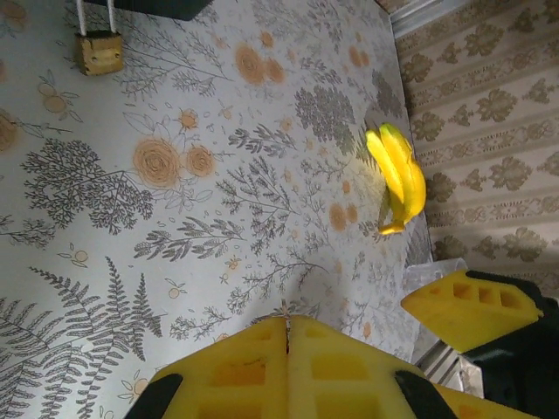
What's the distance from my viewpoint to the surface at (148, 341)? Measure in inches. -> I'd say 9.6 in.
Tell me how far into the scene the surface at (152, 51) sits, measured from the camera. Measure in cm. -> 28.6 cm, roughly.
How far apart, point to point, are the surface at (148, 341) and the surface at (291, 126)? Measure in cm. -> roughly 28.3 cm
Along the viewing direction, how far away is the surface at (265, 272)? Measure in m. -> 0.344 m, roughly.
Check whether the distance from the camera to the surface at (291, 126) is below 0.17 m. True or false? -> False.
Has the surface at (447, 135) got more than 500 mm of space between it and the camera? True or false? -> True.
